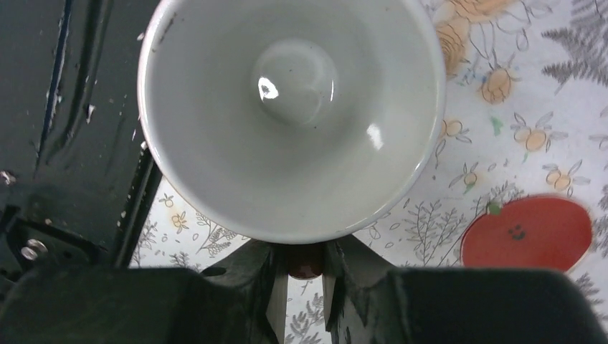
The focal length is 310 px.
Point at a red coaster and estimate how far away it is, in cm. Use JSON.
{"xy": [537, 236], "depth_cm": 21.1}
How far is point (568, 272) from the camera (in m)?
0.22
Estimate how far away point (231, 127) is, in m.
0.11
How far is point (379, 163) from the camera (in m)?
0.09
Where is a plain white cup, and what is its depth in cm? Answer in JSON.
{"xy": [334, 64], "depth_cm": 12.1}
